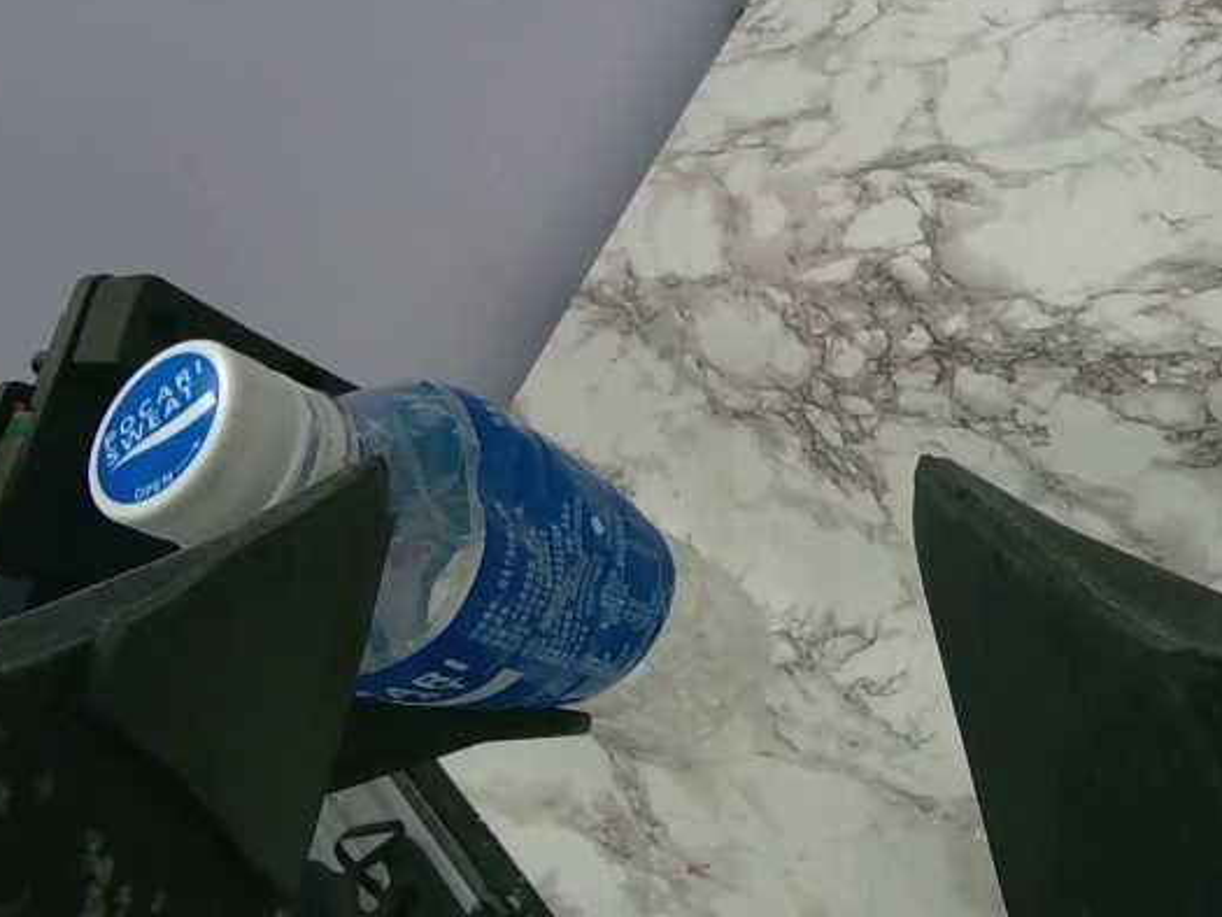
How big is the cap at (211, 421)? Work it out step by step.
True size ≈ 2.7 cm
Edges: (161, 536), (241, 355)
Size in the image = √((241 - 161)² + (536 - 355)²) = 198 px
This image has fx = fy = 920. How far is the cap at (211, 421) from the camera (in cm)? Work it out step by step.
Distance from the camera = focal length × true size / size in the image = 920 × 2.7 / 198 = 12.5 cm
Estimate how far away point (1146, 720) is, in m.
0.072
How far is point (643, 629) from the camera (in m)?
0.200
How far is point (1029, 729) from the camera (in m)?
0.097
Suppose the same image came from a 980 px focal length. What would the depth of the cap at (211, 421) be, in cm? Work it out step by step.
Distance from the camera = focal length × true size / size in the image = 980 × 2.7 / 198 = 13.4 cm
